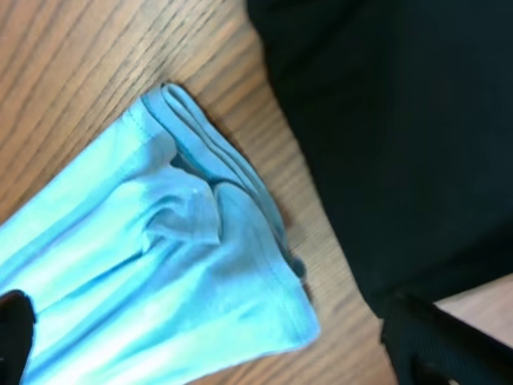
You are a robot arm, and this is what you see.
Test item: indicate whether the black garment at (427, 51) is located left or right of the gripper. right
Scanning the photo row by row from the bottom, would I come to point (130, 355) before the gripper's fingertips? yes
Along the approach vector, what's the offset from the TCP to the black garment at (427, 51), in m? 0.115
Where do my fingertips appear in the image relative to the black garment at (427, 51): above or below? below
